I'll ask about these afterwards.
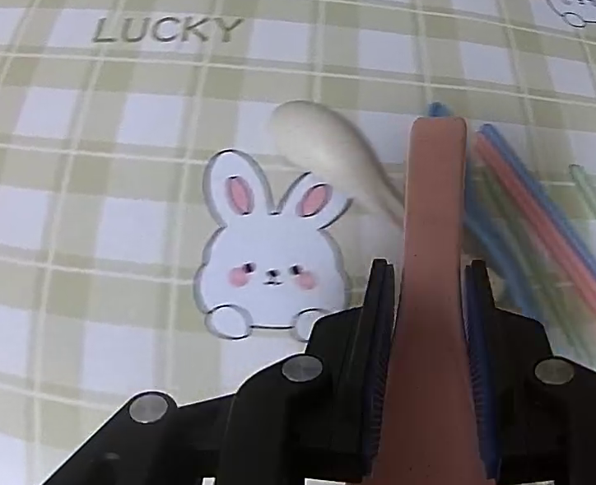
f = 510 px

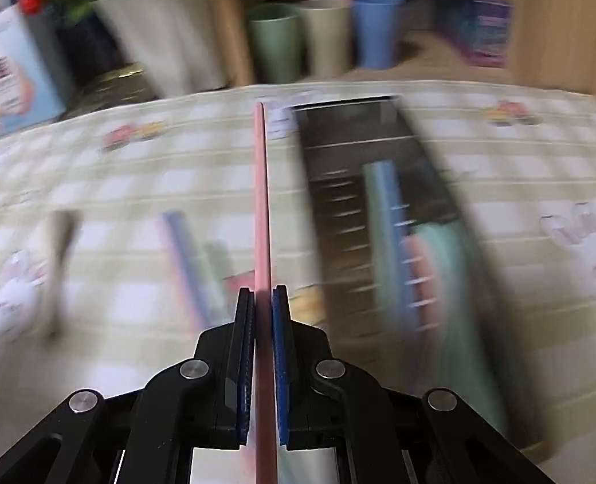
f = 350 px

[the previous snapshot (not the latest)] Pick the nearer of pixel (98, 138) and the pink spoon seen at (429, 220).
the pink spoon seen at (429, 220)
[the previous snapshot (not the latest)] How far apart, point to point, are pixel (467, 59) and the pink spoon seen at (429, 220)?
0.208 m
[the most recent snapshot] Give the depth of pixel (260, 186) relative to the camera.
0.168 m
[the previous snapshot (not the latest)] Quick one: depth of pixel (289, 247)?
0.243 m
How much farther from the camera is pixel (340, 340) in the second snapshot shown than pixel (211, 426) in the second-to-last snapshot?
0.109 m
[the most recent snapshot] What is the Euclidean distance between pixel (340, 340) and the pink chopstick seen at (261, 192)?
0.093 m
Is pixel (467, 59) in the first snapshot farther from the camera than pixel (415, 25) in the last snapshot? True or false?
false
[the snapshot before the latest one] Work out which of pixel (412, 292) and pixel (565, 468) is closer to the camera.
pixel (565, 468)
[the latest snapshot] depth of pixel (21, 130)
0.507 m
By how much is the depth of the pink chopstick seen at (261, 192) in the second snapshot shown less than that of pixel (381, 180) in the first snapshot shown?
0.081 m
